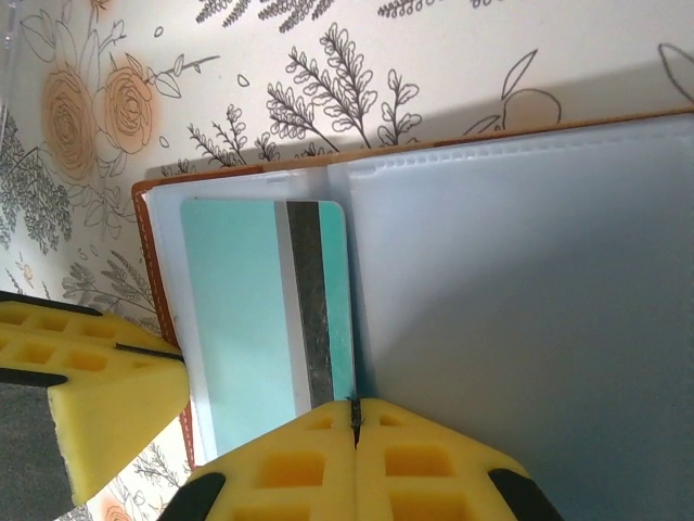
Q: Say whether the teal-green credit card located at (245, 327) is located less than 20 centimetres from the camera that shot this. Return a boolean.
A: true
